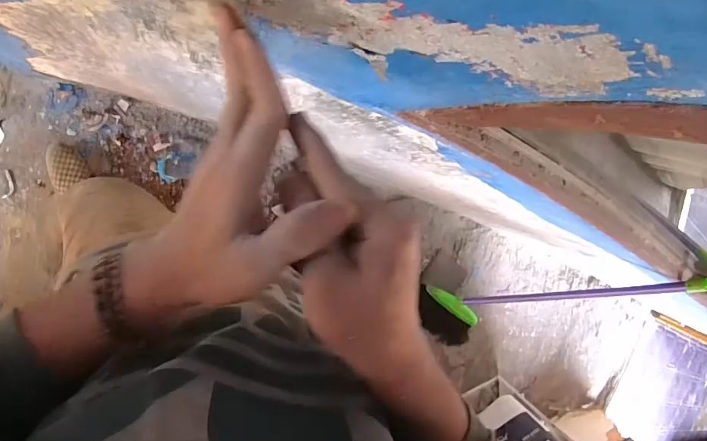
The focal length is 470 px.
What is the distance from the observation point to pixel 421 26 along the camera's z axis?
0.226 m

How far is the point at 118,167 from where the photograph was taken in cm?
105.2

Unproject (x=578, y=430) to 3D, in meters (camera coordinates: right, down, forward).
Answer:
(1.140, 0.965, 1.915)

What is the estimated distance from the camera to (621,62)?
171 mm

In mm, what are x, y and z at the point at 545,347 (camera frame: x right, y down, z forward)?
(793, 488, 1728)

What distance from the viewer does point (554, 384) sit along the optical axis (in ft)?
5.965

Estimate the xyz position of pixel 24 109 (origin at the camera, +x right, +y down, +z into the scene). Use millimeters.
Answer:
(-810, -311, 940)

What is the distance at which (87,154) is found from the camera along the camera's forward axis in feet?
3.330

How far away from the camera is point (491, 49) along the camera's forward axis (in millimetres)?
223

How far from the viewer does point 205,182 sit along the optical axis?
235mm

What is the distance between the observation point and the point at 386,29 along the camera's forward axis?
246 millimetres

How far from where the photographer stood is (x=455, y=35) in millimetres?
223
